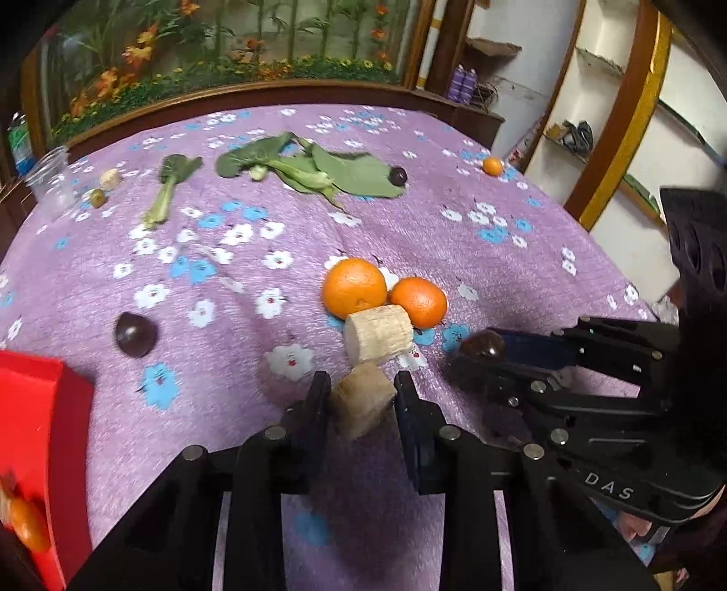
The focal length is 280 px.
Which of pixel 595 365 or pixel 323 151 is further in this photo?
pixel 323 151

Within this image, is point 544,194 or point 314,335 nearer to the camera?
point 314,335

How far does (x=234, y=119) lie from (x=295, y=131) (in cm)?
14.6

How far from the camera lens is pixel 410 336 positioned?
0.138 metres

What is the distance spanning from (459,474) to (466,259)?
0.634ft

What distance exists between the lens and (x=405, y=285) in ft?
0.502

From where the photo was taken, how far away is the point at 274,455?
2.66 inches

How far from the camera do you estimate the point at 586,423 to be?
0.227 ft

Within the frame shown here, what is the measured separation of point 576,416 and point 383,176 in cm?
29.3

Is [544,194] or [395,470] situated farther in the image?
[544,194]

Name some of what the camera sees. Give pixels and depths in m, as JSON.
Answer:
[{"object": "purple flowered tablecloth", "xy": [455, 237], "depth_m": 0.240}, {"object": "beige cut chunk", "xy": [361, 409], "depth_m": 0.103}]

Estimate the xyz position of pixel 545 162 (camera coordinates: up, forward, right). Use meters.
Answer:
(0.706, 1.018, 0.894)

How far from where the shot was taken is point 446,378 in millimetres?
150

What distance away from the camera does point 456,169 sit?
0.357 metres

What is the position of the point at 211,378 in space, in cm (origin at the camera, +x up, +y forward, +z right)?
(-3.8, 12.8, -7.9)

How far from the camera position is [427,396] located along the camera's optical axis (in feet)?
0.463

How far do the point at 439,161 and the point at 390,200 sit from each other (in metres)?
0.175

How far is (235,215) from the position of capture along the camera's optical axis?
8.28 inches
